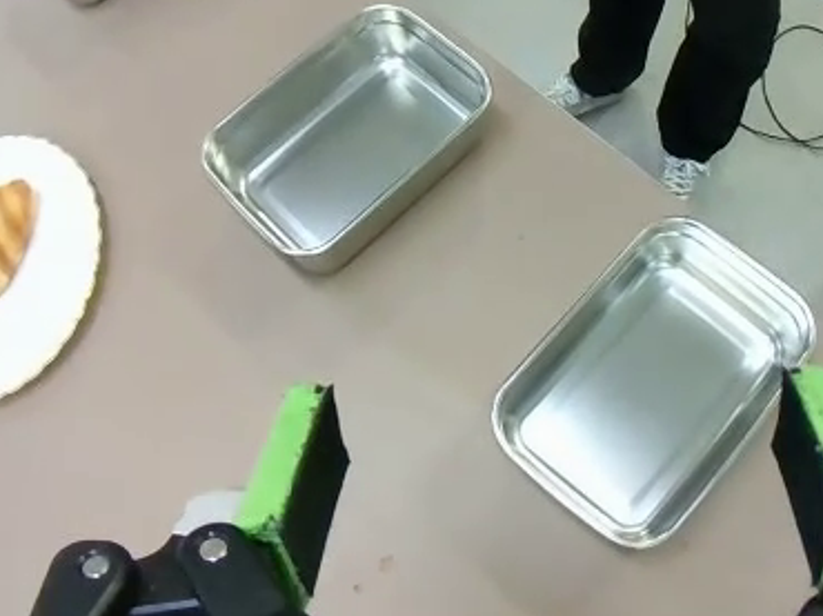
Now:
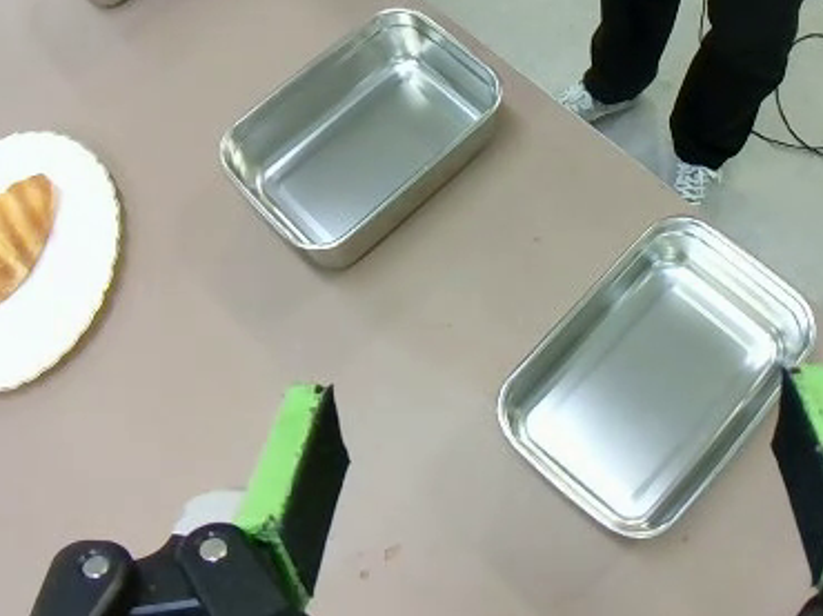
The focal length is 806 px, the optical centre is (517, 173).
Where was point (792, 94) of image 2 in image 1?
[779, 86]
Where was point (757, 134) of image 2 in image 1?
[744, 126]
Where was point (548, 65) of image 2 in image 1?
[535, 62]
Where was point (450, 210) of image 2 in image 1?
[439, 211]
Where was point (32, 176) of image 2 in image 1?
[11, 182]
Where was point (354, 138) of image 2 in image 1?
[340, 139]
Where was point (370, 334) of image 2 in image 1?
[359, 340]
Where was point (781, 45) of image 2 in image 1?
[763, 31]
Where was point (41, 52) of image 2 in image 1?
[19, 53]
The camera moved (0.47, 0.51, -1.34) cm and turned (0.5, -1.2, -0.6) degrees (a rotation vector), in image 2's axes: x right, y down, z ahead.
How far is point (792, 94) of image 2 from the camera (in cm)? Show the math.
Match in image 1: (779, 86)
Lens distortion: too large to triangulate
Depth by eye: about 163.5 cm
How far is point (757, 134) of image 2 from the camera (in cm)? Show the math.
Match in image 1: (744, 126)
Lens distortion: small
Corrected for the turn = (744, 126) rotated by (-0.5, 1.2, 0.6) degrees = (763, 135)
Disparity in x = 763 - 757 = 6 px, too small to triangulate
Depth by eye: about 158.0 cm
